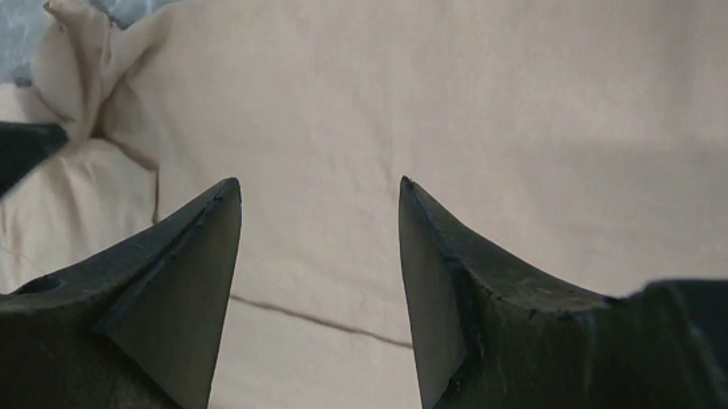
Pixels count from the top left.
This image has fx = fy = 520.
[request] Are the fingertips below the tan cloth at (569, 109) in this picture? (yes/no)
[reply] Yes
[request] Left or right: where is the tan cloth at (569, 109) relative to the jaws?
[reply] Right
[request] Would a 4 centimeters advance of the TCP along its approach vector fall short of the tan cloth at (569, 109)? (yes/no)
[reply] Yes
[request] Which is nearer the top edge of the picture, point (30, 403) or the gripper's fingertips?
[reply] The gripper's fingertips
